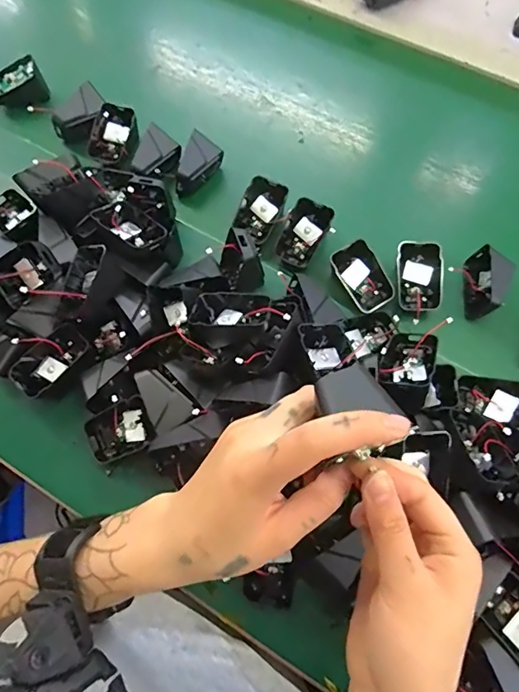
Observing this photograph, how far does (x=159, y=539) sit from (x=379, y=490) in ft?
0.408

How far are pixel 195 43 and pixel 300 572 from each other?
0.826 metres

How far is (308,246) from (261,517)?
0.319 m

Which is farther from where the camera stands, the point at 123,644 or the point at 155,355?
the point at 155,355

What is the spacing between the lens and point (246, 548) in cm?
24.3

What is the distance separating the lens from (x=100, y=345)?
0.457 meters

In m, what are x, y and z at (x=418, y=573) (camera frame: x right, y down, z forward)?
(0.079, 0.112, 0.225)

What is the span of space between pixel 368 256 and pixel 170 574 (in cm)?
33.9

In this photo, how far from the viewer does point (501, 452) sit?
366 mm

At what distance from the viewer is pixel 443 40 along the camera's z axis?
628 mm

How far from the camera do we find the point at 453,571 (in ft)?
0.766

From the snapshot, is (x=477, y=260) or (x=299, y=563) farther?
(x=477, y=260)

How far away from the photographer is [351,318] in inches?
16.98

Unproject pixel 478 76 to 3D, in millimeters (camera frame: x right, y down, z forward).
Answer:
(293, -361, 597)

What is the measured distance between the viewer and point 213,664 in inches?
14.60

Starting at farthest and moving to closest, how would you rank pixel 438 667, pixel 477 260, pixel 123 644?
pixel 477 260
pixel 123 644
pixel 438 667

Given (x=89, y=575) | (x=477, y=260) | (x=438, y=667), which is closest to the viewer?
(x=438, y=667)

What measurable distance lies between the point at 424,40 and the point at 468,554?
679 millimetres

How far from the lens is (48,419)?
0.450m

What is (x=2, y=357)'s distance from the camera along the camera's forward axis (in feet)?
1.412

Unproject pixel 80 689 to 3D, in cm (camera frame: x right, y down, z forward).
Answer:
(-9.3, 17.8, 24.5)

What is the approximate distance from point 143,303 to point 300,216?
0.623 ft

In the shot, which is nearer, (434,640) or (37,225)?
(434,640)
